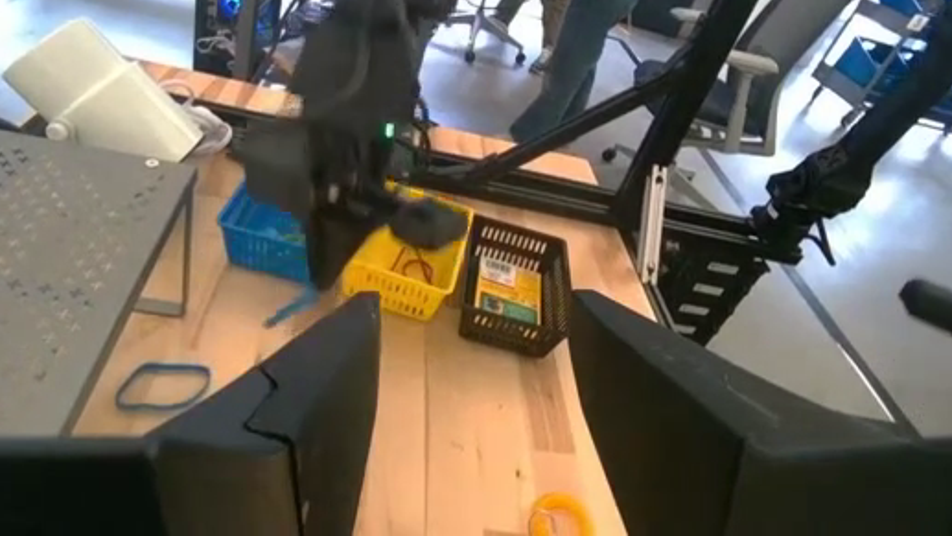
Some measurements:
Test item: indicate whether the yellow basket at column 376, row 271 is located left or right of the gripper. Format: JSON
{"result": "left"}
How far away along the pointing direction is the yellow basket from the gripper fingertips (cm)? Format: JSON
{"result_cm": 40.3}
